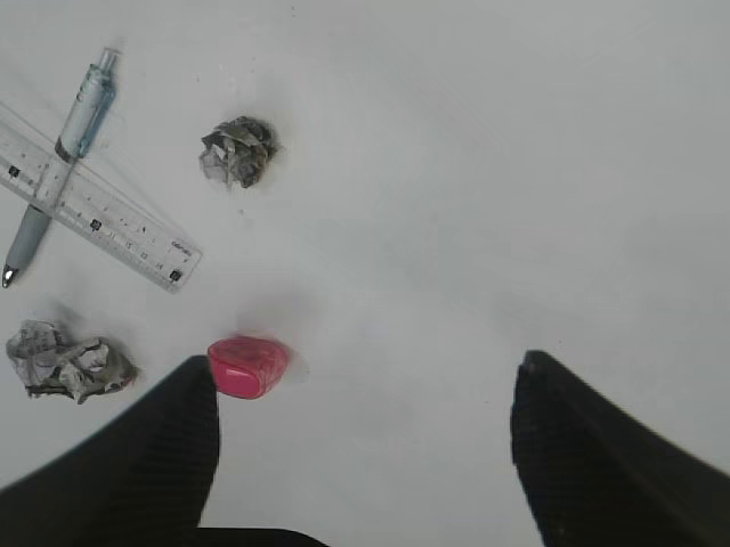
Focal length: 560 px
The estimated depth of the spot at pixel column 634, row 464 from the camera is 3.0 in.
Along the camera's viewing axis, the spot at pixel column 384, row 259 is 11.7 in out.
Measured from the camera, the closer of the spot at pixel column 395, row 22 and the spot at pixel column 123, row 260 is the spot at pixel column 395, row 22.
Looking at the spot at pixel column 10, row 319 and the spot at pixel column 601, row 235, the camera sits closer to the spot at pixel column 601, row 235.
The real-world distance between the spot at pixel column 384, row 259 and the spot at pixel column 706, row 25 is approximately 7.2 in.
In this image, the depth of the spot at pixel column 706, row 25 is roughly 10.0 in.
